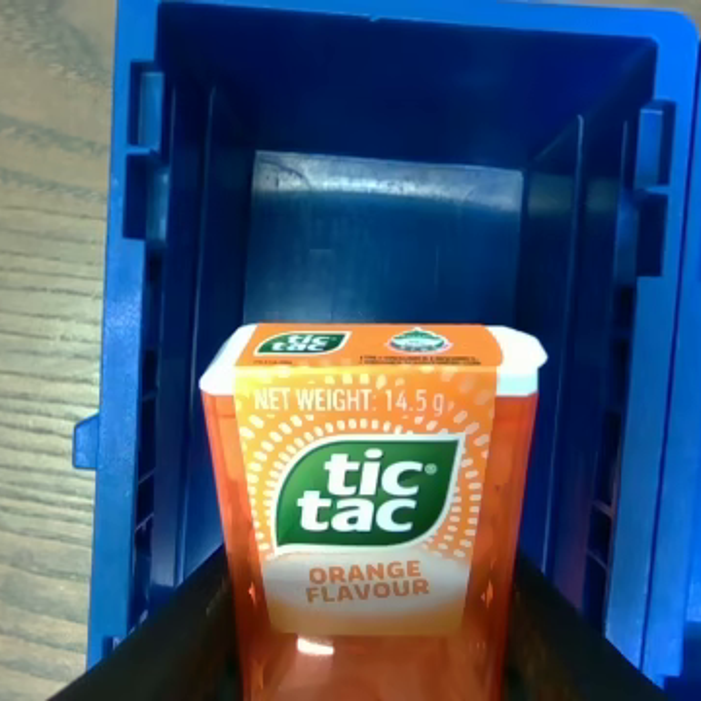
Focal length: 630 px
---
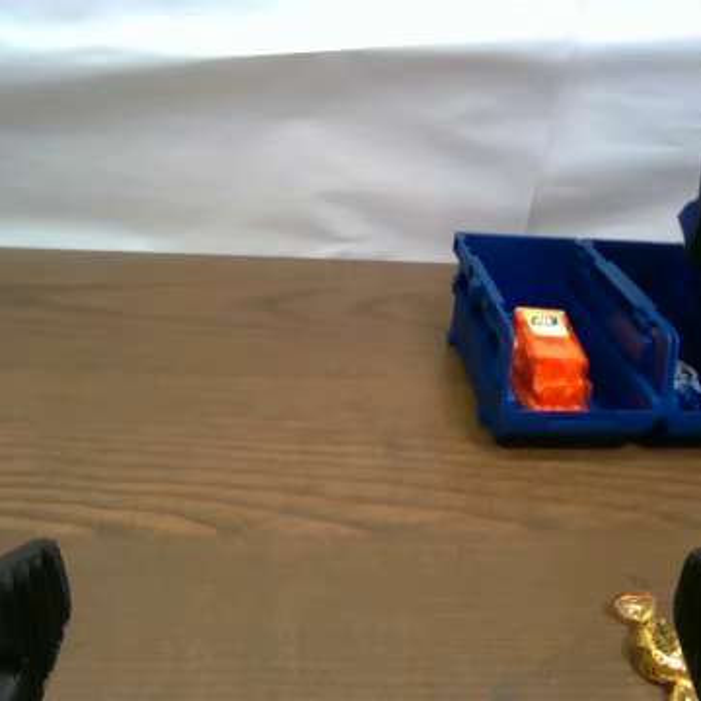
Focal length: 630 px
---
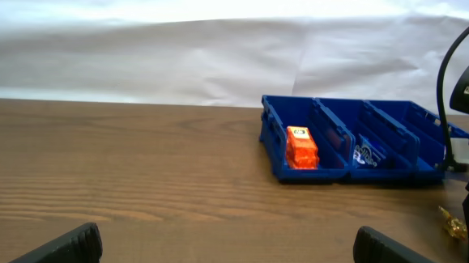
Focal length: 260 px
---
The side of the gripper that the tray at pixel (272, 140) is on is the right.
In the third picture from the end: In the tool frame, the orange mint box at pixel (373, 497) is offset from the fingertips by 0.2 cm right, 2.8 cm up and 1.3 cm back.
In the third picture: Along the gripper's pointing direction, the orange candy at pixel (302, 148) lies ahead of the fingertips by 29.7 cm.
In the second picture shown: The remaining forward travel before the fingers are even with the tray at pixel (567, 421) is 25.3 cm.
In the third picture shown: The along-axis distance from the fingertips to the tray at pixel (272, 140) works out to 30.8 cm.
